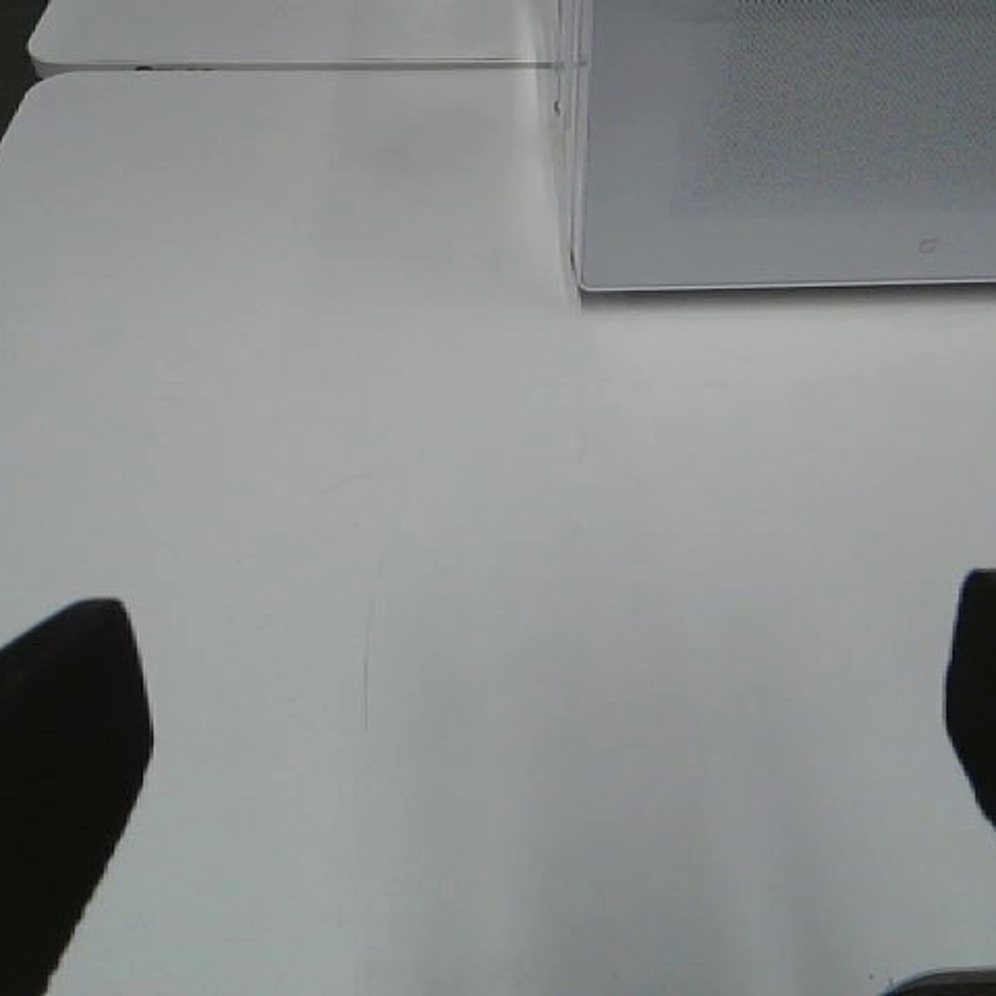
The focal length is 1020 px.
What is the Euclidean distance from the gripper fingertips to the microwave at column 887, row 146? The fingertips are 42.2 centimeters from the microwave at column 887, row 146.
